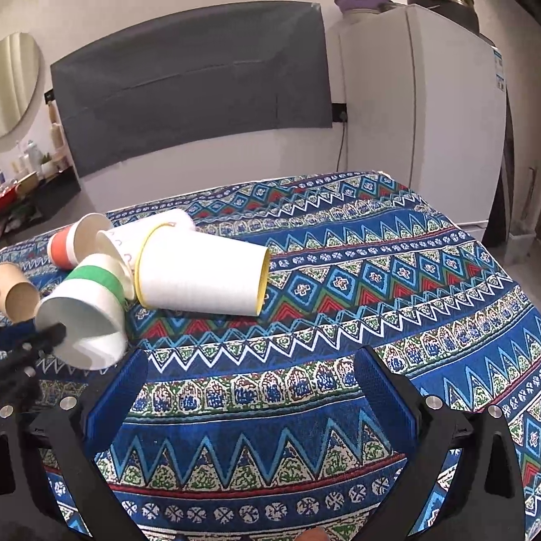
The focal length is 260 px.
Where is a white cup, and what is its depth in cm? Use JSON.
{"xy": [187, 271], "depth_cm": 17.5}
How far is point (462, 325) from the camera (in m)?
0.16
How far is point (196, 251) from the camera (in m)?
0.18
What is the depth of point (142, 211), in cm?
40.5
